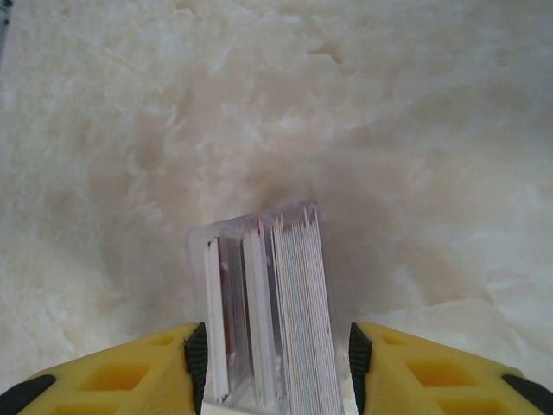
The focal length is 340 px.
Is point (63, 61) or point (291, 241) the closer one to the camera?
point (291, 241)

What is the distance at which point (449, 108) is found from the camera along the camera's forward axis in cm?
19.3

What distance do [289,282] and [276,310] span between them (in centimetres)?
2.7

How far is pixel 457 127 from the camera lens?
0.624 ft

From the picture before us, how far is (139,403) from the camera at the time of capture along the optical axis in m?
0.056

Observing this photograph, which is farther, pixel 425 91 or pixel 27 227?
pixel 27 227

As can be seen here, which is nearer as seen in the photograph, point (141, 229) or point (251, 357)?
point (251, 357)

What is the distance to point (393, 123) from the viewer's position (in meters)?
0.208

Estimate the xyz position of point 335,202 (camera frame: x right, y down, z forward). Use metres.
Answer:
(0.038, -0.005, 0.220)

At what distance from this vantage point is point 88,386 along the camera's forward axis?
63 mm

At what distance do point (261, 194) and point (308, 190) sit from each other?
1.49 inches

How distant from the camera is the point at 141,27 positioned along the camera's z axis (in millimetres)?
338

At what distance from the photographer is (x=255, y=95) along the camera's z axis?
260 millimetres

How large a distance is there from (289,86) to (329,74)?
3.0cm

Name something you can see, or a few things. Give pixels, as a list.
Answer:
- clear box (252, 226)

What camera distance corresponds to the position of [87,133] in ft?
1.189

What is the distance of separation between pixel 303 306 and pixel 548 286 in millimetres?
123

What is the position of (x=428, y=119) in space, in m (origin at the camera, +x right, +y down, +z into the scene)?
(0.089, -0.054, 0.198)
